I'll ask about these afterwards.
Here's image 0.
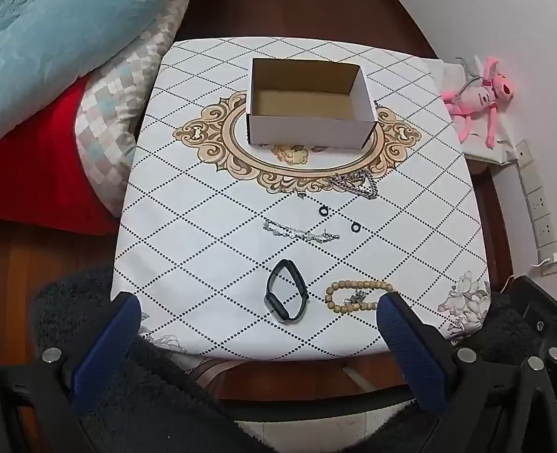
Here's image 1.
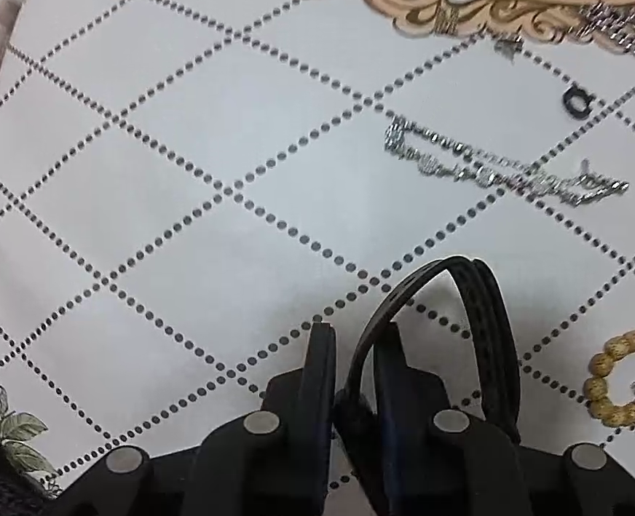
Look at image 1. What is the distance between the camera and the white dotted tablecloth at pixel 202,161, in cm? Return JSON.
{"value_cm": 17}
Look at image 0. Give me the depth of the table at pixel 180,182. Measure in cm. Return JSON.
{"value_cm": 39}
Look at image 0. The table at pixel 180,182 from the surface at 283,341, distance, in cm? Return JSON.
{"value_cm": 26}
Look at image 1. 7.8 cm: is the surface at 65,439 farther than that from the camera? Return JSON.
{"value": true}
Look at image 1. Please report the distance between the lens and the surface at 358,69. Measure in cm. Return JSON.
{"value_cm": 16}
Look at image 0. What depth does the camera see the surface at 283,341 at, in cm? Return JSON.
{"value_cm": 34}
